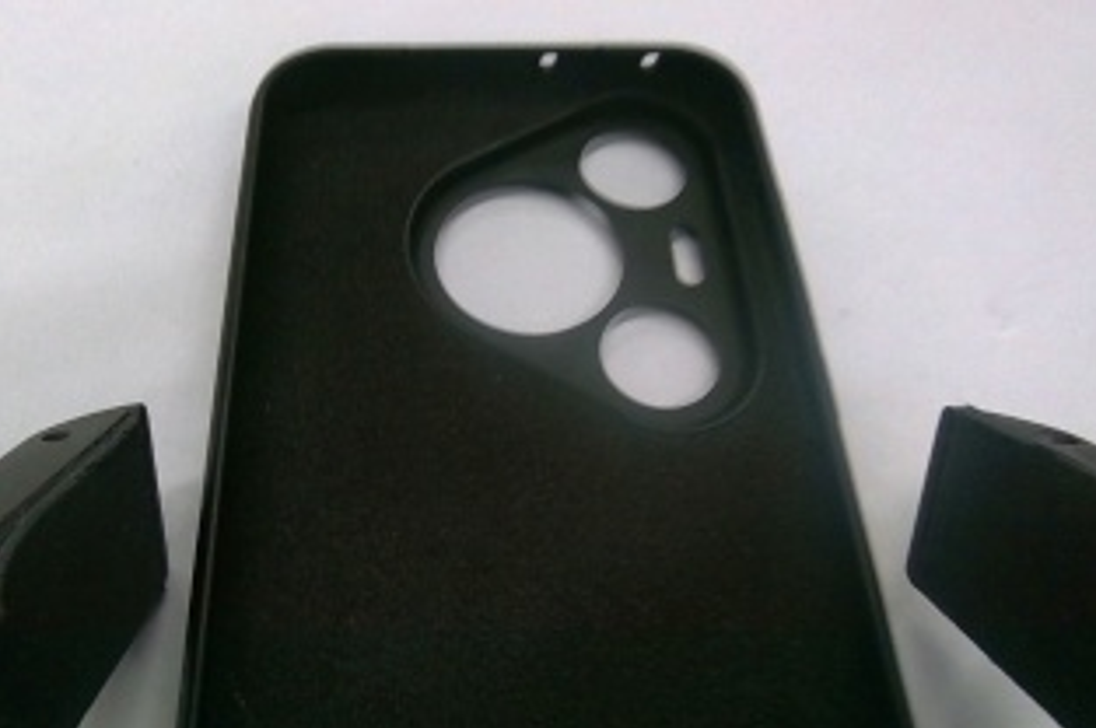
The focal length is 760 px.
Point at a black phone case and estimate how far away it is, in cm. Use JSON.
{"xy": [540, 635], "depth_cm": 9.3}
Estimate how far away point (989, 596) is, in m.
0.08
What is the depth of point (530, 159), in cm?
12.6
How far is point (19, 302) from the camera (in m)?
0.12
